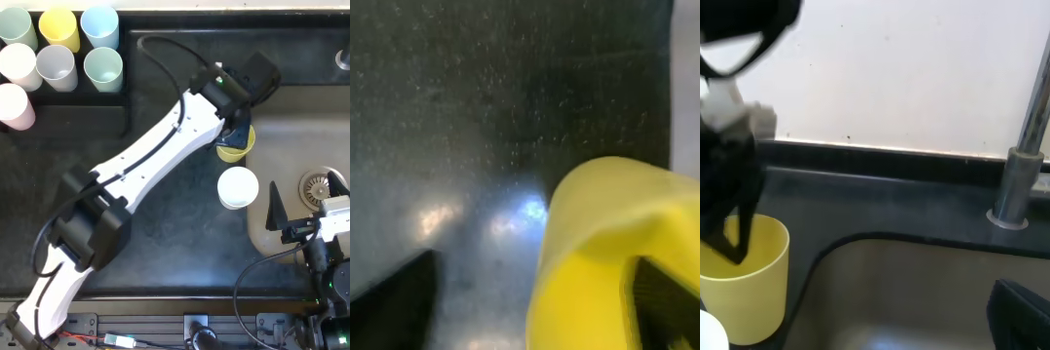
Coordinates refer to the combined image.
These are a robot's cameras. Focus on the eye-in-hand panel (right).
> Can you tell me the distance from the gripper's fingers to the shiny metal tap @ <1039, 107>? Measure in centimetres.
33.8 cm
